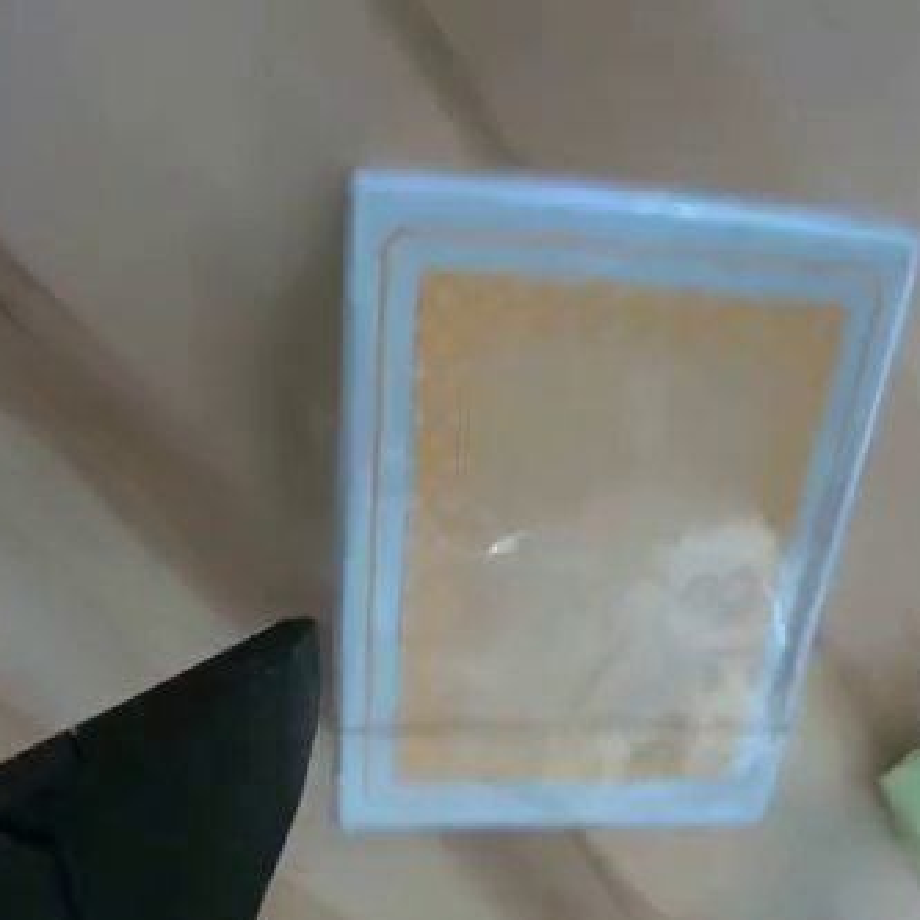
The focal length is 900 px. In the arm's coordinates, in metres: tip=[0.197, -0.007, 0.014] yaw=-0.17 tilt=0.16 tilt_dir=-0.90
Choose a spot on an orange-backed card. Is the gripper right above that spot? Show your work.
Orange-backed card: pixel (609, 501)
Spot straight below the gripper: (609, 584)
Error right in the image ≈ 0.000 m
Error up in the image ≈ 0.012 m
Image right, in the arm's axes = (cos(yaw), sin(yaw)) = (cos(-0.17), sin(-0.17)) = (0.986, -0.169)
Image up, in the arm's axes = (-sin(yaw), cos(yaw)) = (0.169, 0.986)
Move = error right · image right + error up · image up = 0.000 · (0.986, -0.169) + 0.012 · (0.169, 0.986) = (0.002, 0.012) m
New position = tip + move = (0.197, -0.007) + (0.002, 0.012) = (0.199, 0.005) m
Length of the move = √(0.002² + 0.012²) = 0.012 m
Lined up (within 0.02 m)? 0.012 < 0.02, so yes
